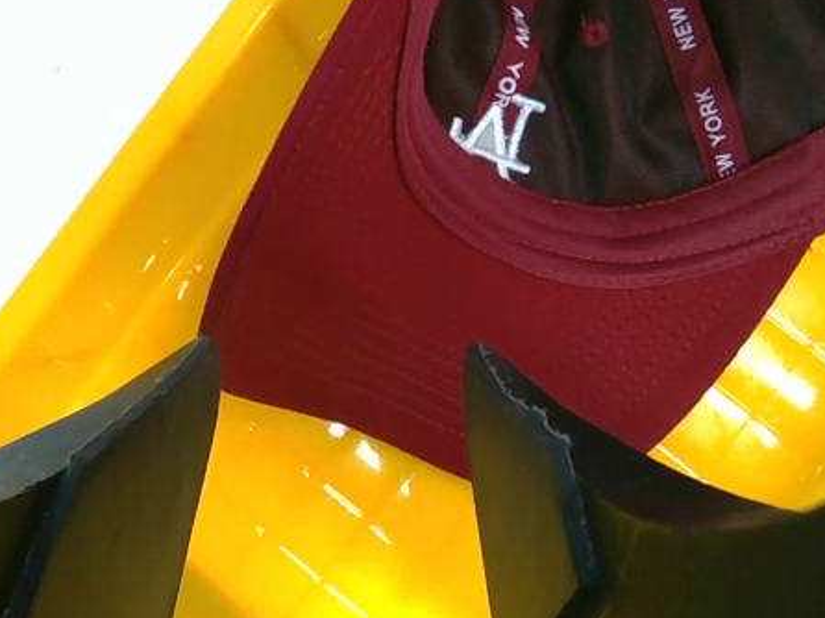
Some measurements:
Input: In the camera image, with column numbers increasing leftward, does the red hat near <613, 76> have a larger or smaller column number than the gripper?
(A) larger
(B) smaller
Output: B
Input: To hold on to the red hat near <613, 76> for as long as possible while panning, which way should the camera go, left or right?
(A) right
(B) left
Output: A
